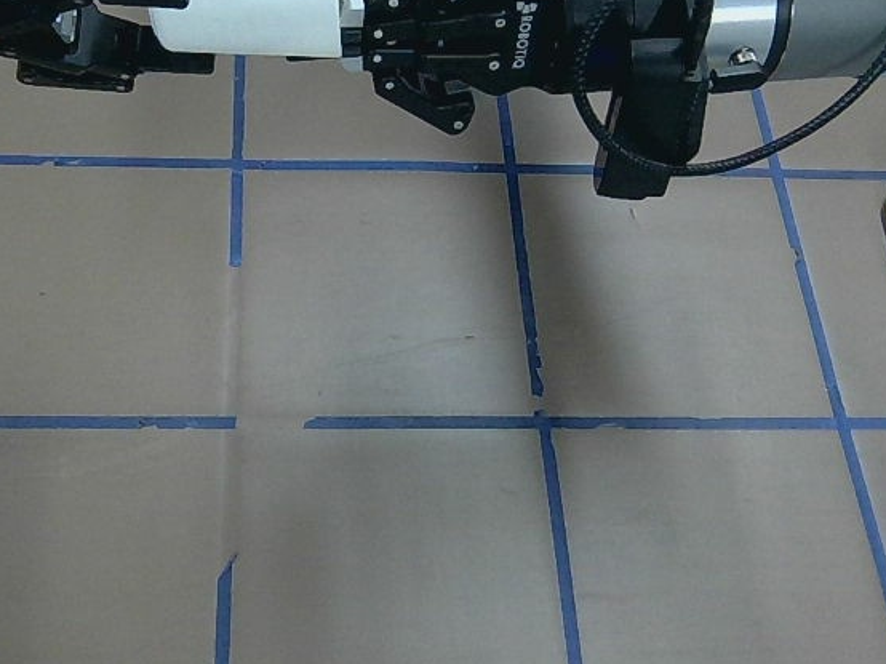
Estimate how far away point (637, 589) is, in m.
0.80
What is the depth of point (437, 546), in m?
0.81
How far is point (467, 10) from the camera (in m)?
0.52
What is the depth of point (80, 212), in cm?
94.0
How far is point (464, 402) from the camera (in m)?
0.87
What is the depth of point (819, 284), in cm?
93.8
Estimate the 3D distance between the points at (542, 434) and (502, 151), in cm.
26.5
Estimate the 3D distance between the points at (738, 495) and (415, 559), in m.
0.25
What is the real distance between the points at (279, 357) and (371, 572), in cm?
17.9
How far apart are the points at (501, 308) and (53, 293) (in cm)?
36.4
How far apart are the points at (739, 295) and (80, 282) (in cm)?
54.6
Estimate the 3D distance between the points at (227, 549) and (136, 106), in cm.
40.6
